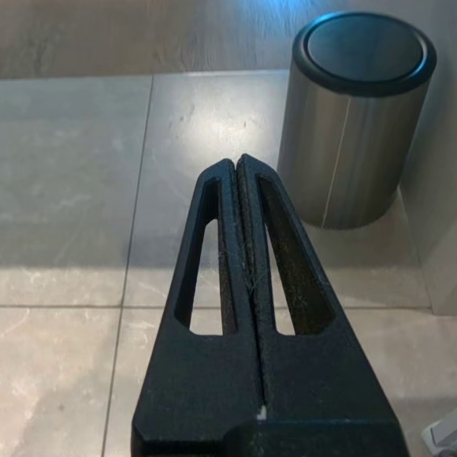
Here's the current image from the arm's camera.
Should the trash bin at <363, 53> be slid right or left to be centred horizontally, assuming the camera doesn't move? left
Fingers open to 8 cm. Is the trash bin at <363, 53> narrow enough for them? No.
